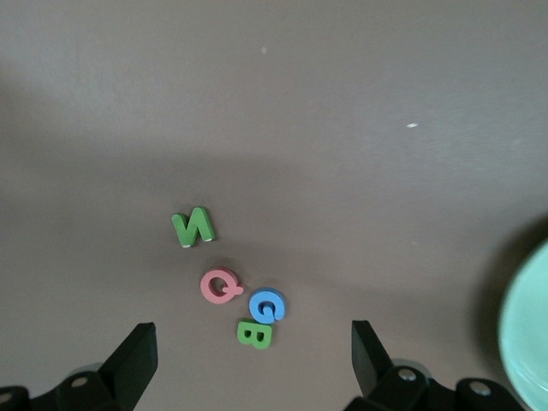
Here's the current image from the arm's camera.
Width across the pink letter located at [233, 288], please. Answer: 3.6 cm
How far into the scene is the green N-shaped letter located at [187, 229], counting from the camera? Answer: 29.4 cm
what depth is the pink letter located at [233, 288] at Answer: 29.8 cm
